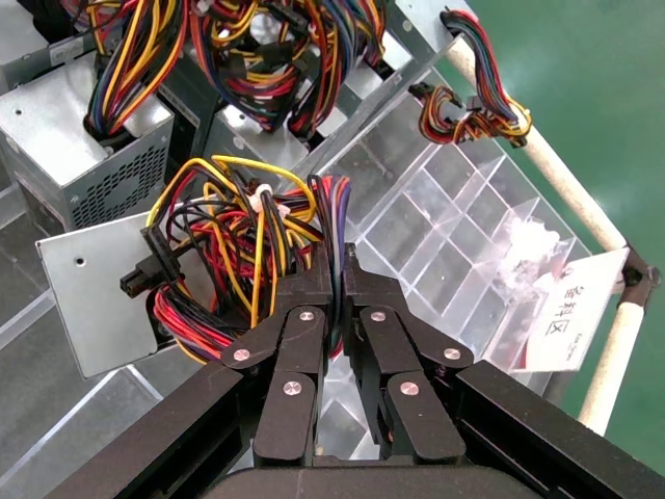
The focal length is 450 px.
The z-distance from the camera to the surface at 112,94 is 9.5 inches.
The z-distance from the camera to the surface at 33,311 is 13.5 inches.
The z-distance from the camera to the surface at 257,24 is 11.7 inches.
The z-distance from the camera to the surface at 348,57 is 10.8 inches.
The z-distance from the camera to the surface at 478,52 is 17.4 inches.
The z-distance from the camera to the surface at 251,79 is 10.8 inches.
